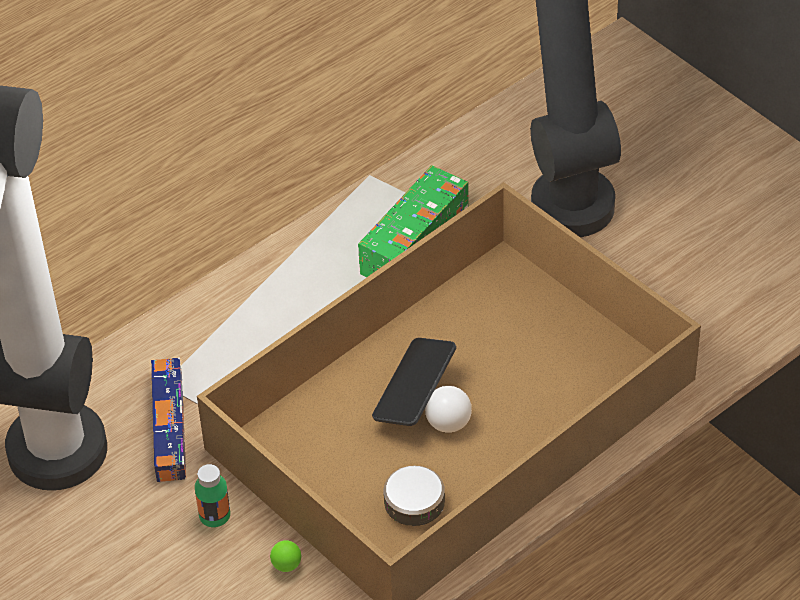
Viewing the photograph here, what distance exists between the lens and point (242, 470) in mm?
3239

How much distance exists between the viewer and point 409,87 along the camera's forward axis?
5.010m

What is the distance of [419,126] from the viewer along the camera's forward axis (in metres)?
4.928

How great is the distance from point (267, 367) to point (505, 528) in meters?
0.412

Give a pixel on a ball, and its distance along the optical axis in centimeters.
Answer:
(285, 556), 313.2 centimeters

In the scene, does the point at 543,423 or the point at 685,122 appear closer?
the point at 543,423

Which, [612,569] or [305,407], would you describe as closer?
[305,407]

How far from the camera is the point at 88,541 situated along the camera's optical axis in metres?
3.206

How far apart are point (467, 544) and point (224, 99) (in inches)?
81.32

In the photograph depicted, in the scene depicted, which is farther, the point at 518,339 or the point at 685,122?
the point at 685,122

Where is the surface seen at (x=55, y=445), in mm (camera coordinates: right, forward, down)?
(-483, 3235, 204)

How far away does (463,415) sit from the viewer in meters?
3.273

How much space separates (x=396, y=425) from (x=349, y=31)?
197.6 centimetres

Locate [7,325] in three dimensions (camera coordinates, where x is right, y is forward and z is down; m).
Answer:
(-0.518, 3.046, 0.034)

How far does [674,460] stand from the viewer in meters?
4.312

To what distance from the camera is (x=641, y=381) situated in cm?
324.4

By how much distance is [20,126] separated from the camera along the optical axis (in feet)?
9.114

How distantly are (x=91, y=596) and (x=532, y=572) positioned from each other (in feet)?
3.963
